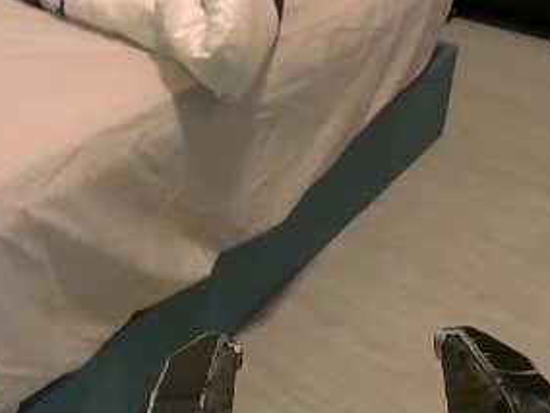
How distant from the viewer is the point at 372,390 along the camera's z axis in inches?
39.25

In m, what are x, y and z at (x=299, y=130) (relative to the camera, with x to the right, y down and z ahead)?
(0.029, -0.089, 0.961)

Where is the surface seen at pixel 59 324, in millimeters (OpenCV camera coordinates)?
(-210, 117, 744)

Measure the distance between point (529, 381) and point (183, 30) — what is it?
2.353 feet

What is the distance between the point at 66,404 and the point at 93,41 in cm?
40.0

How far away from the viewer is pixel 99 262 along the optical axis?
0.754 metres

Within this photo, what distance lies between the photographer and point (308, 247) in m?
1.139

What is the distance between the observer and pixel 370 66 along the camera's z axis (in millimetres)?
1059

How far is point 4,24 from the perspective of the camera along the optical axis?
933 millimetres

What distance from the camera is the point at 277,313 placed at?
109.7 centimetres

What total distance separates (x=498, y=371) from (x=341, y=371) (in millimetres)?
957

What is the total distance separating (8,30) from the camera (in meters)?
0.918

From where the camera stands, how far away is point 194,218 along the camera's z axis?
2.773ft

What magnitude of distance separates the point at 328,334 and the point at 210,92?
0.413 m

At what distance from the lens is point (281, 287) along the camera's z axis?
1124 millimetres

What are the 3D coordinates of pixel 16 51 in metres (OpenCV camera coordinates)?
(-0.285, -0.167, 0.871)
